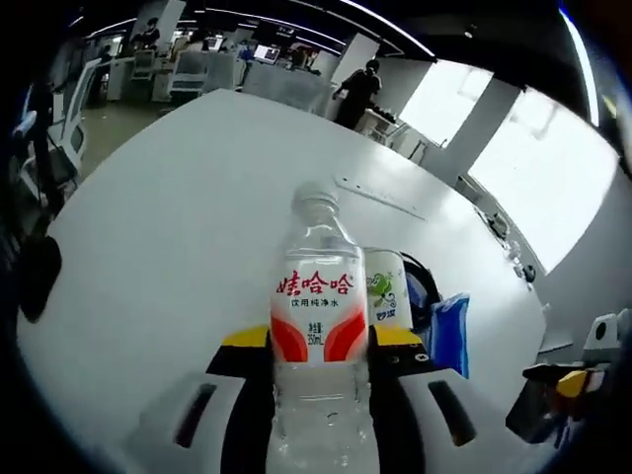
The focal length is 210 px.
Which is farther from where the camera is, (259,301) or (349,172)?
(349,172)

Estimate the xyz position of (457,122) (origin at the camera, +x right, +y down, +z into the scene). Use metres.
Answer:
(2.179, -1.789, 2.462)

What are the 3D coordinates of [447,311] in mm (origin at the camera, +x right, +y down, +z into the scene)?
(158, 97, 214)

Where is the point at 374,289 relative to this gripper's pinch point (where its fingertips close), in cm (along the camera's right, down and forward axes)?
(5.0, -0.1, 5.5)

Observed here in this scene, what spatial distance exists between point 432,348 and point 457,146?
329.1cm

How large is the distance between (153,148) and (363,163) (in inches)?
21.94

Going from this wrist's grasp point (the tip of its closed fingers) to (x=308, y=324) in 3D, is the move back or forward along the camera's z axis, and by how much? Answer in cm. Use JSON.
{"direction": "back", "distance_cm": 3.9}

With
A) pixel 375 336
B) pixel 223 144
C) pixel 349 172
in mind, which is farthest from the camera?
pixel 349 172

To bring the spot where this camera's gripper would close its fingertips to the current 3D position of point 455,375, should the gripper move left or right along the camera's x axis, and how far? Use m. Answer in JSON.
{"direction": "right", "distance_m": 0.052}

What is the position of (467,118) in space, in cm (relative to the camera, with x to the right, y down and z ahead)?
(223.1, -176.9, 224.0)

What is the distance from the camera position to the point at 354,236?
32.6 centimetres

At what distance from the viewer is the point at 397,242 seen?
1.228 feet

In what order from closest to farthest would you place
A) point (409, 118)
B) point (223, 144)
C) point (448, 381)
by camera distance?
point (448, 381) → point (223, 144) → point (409, 118)

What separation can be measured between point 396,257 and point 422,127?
400.4 centimetres

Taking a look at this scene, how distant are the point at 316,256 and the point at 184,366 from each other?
0.145 meters

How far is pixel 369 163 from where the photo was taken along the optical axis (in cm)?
64.0

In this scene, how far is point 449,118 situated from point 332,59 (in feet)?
11.403

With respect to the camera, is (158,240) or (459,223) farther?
(459,223)

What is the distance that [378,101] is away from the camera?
14.696ft

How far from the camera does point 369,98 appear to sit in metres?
2.455

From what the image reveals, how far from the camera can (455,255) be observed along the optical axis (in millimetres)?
474

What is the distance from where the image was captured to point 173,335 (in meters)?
0.127

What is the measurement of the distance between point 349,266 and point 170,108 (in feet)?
8.990

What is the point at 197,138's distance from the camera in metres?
0.333

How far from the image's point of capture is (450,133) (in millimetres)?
2597

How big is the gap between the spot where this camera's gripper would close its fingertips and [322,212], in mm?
64

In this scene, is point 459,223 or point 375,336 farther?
point 459,223
